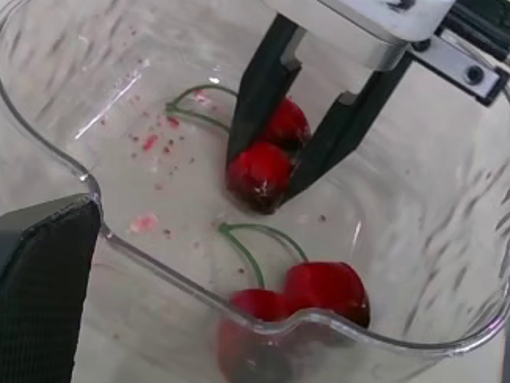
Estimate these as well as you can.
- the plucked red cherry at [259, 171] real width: 0.02 m
